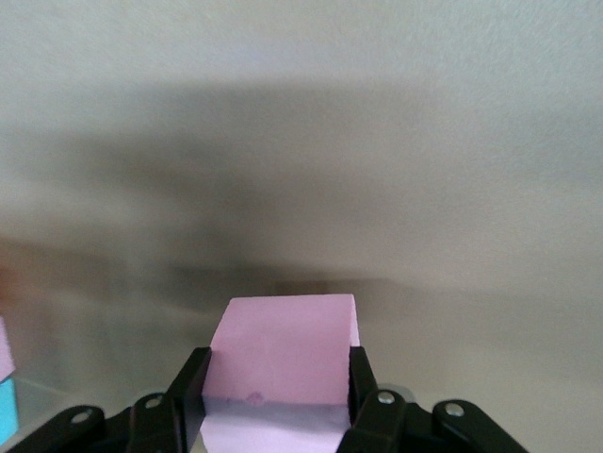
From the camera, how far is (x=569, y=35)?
0.14m

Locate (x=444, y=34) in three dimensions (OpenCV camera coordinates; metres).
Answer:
(0.056, -0.077, 0.144)

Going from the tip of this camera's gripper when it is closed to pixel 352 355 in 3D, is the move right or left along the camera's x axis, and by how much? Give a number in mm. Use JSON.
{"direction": "right", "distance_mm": 31}

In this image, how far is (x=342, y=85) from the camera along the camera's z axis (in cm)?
15.9

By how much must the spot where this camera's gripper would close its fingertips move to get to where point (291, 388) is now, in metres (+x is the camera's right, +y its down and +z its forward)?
(0.006, -0.002, -0.032)

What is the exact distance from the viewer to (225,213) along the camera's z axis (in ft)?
0.65

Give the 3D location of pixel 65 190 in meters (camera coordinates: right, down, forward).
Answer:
(-0.139, -0.022, 0.211)

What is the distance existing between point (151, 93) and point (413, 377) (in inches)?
8.36

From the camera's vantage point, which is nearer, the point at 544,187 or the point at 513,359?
the point at 544,187

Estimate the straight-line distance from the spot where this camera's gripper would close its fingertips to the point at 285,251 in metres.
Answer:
0.06

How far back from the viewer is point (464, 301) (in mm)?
189

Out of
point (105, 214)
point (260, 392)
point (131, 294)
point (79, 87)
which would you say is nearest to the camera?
point (260, 392)

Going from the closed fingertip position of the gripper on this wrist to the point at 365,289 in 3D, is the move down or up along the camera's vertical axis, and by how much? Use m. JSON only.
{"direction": "up", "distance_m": 0.027}

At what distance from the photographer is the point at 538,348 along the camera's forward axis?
0.19 metres

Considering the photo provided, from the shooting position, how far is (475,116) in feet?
0.50

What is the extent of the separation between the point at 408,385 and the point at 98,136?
0.23 m

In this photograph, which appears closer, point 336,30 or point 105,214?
point 336,30

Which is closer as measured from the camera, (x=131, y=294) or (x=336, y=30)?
(x=336, y=30)

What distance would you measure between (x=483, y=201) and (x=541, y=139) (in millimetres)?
34

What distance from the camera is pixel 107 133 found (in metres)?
0.19

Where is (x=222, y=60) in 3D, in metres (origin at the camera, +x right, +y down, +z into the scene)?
(-0.037, -0.076, 0.165)

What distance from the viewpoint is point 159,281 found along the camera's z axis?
22.5 cm

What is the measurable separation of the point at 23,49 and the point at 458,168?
22.0 cm

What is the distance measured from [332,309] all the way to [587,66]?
139 mm

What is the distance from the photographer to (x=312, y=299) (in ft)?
0.55

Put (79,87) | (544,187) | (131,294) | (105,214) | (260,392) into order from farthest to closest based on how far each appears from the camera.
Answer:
(131,294)
(105,214)
(79,87)
(544,187)
(260,392)

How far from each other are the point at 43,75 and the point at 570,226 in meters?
0.27
